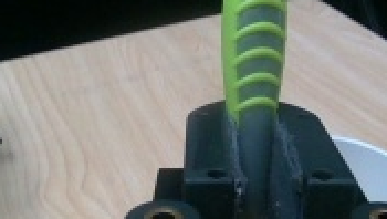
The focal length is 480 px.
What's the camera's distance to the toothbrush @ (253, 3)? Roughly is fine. 0.08 metres
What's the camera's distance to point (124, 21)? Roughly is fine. 1.19 metres
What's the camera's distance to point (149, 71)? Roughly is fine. 0.46 metres
